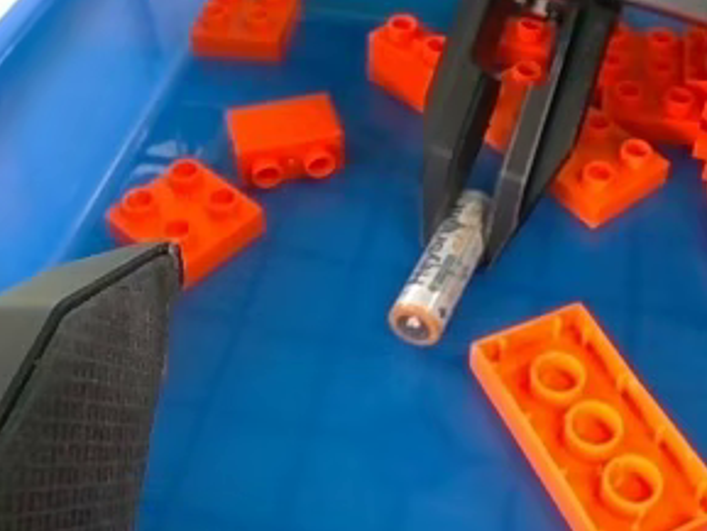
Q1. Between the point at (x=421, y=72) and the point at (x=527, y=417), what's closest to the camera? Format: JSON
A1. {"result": "point at (x=527, y=417)"}

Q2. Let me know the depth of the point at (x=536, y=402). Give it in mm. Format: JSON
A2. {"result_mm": 214}

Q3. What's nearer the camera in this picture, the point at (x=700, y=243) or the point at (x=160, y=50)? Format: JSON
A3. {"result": "point at (x=700, y=243)"}

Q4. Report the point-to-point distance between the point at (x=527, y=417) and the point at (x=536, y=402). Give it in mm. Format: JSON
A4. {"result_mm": 8}

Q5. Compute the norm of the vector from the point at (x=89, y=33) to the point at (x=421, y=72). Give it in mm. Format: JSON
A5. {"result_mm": 94}

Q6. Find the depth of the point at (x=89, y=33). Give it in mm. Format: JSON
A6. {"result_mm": 260}

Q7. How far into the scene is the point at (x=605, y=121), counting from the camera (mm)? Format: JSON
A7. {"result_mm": 268}

